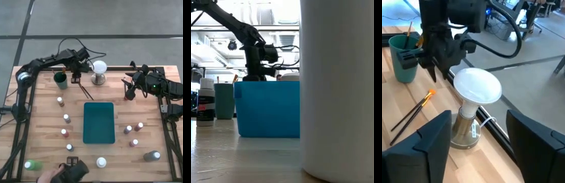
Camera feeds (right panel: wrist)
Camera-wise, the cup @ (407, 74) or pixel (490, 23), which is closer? the cup @ (407, 74)
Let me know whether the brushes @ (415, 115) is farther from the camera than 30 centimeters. yep
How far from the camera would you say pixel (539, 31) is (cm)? 439.6 centimeters
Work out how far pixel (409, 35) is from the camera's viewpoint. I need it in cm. 46.8 centimeters
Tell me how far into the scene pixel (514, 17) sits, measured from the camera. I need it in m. 3.127 meters
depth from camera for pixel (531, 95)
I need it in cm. 217.3 centimeters
